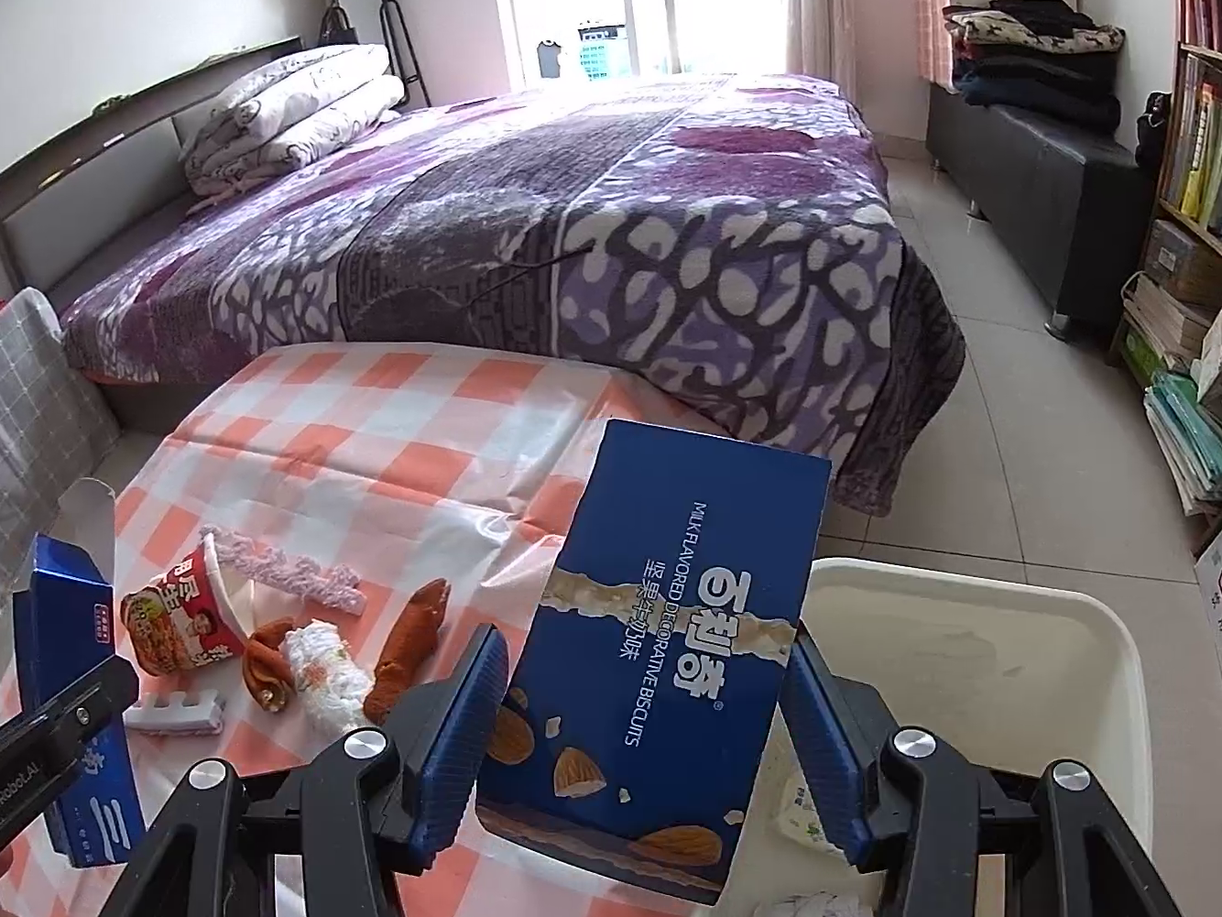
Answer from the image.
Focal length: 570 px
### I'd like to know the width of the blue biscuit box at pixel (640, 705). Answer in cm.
5.2 cm.

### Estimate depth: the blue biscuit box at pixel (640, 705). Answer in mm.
105 mm.

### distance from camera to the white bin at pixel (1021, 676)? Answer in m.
0.290 m.

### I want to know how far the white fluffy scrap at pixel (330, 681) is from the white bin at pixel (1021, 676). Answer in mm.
397 mm.

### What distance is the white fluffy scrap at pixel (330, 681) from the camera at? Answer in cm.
22.9 cm.

